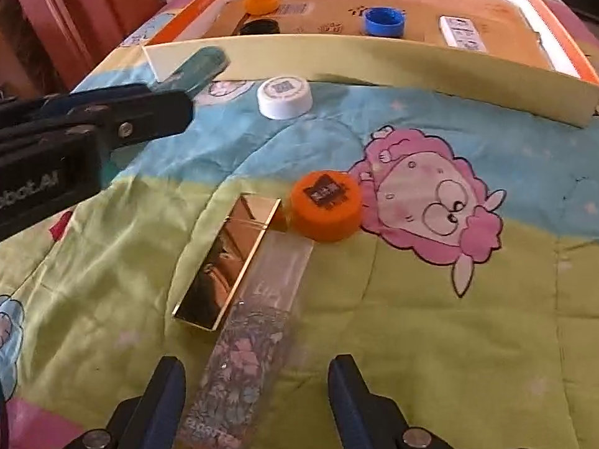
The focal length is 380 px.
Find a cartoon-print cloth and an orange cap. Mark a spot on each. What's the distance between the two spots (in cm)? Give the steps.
Cartoon-print cloth: at (527, 285), depth ≈ 12.5 cm
Orange cap: at (327, 210), depth ≈ 14.7 cm
Offset across the image ≈ 8.6 cm
Depth offset = 14.7 - 12.5 = 2.2 cm
Total distance = √(offset across the image² + depth offset²) = √(8.6² + 2.2²) = 8.9 cm
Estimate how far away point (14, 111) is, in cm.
12.4
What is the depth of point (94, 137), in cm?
8.8
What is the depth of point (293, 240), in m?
0.139
